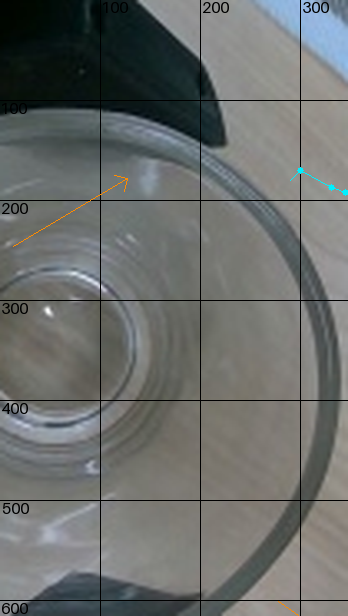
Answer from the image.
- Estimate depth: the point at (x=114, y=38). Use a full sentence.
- Relative to the camera, the point at (x=114, y=38) sits at a depth of 7.6 centimeters.
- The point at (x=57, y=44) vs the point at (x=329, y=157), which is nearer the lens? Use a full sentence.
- From the camera's viewpoint, the closer of the point at (x=57, y=44) and the point at (x=329, y=157) is the point at (x=57, y=44).
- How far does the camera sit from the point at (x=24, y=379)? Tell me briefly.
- The point at (x=24, y=379) sits 18.7 centimeters from the camera.
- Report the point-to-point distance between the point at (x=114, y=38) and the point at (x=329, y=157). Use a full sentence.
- The straight-line distance between the point at (x=114, y=38) and the point at (x=329, y=157) is 15.6 centimeters.
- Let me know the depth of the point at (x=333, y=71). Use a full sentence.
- The camera sees the point at (x=333, y=71) at a depth of 22.1 centimeters.
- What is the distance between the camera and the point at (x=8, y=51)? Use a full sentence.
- The distance from the camera to the point at (x=8, y=51) is 7.3 centimeters.
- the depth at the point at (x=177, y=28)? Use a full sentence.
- In camera coordinates, the point at (x=177, y=28) has a depth of 21.3 centimeters.
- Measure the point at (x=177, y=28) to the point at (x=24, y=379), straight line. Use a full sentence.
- Measured point to point, the point at (x=177, y=28) and the point at (x=24, y=379) are 11.2 centimeters apart.
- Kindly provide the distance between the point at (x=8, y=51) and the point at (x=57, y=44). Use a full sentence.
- A string stretched from the point at (x=8, y=51) to the point at (x=57, y=44) would measure 0.6 centimeters.
